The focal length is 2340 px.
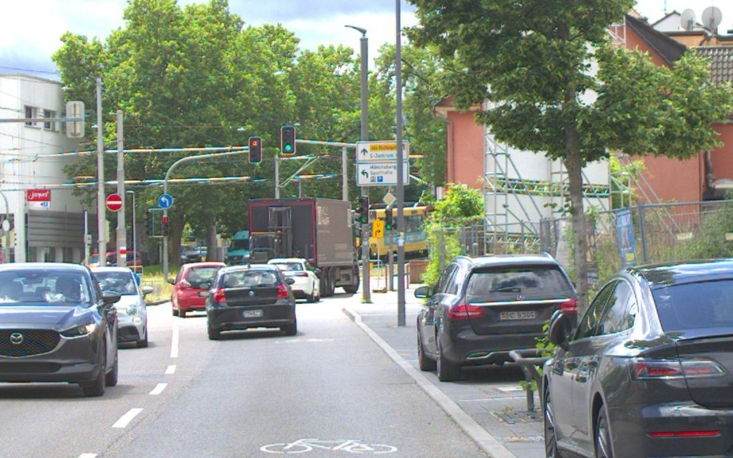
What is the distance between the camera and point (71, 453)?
17.9 metres

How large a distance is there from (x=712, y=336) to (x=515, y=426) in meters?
8.70

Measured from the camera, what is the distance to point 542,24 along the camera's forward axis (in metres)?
20.7

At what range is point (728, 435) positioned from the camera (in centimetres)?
1167

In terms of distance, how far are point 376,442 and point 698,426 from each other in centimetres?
755

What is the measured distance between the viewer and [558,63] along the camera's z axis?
2050 cm

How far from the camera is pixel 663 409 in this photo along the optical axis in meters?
11.7

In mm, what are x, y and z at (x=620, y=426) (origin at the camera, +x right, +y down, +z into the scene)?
(1381, 1067, 12729)

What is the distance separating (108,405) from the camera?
23.8 metres

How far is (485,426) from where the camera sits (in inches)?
804

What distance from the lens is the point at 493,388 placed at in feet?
83.9

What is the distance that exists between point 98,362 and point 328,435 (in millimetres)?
6636

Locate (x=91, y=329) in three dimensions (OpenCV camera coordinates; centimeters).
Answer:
(-309, 112, 2618)

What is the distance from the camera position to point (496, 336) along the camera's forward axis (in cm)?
2651

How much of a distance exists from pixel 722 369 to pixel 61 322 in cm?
1507

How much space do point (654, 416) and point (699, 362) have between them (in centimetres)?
35

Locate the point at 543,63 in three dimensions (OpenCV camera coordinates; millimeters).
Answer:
(1539, -1428, 20438)

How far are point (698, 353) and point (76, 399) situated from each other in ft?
46.5
